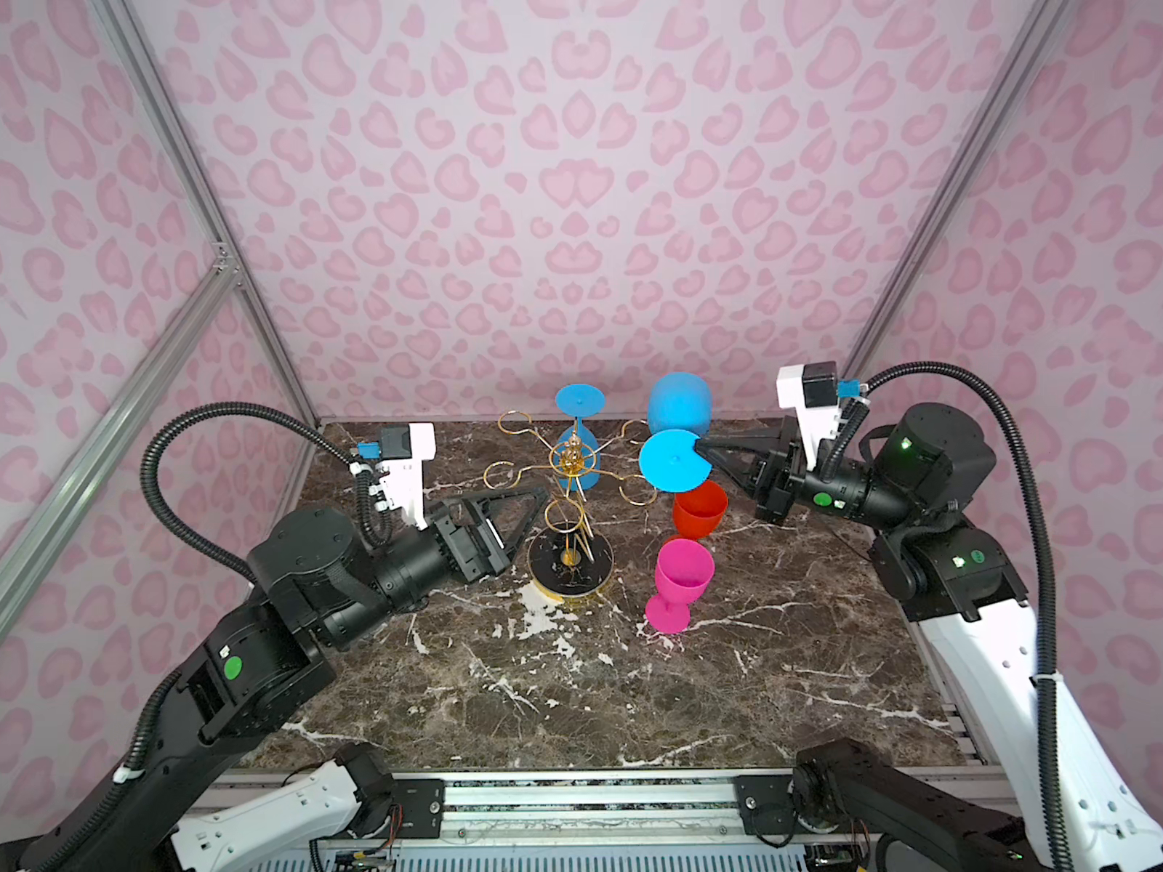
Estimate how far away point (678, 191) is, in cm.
90.1
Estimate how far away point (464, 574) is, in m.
0.433
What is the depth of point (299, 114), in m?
0.809
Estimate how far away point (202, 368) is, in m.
0.901
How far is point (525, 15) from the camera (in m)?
0.729
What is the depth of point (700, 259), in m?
0.987
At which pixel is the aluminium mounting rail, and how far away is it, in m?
(562, 806), 0.762 m
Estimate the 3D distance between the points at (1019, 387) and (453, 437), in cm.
98.1
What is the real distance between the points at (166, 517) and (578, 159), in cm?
77.4
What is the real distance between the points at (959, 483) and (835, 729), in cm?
55.8
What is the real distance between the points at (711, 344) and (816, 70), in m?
0.475
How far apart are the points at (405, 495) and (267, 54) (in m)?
0.712
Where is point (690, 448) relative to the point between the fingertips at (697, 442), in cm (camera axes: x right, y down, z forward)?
-0.7, 0.6, 0.3
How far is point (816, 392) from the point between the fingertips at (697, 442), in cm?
12.6
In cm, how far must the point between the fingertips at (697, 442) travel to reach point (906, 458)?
18.1
